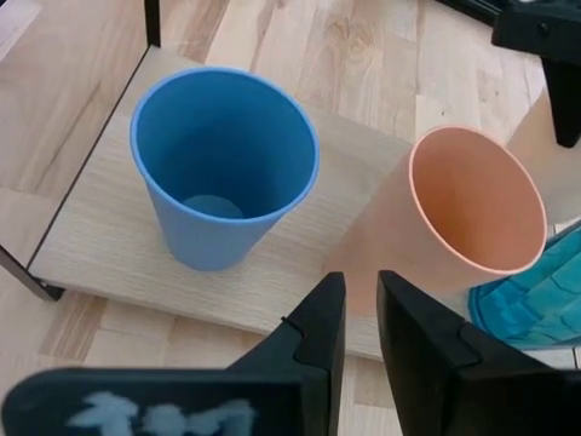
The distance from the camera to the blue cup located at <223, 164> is 9.7 inches.
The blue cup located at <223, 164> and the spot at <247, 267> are 2.7 inches apart.
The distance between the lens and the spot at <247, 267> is 10.3 inches.
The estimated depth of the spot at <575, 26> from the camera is 6.5 inches.
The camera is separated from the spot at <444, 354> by 2.4 inches.
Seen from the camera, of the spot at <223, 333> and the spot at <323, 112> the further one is the spot at <323, 112>.
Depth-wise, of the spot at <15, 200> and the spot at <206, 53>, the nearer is the spot at <15, 200>.
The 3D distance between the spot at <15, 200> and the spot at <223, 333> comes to 6.7 inches.
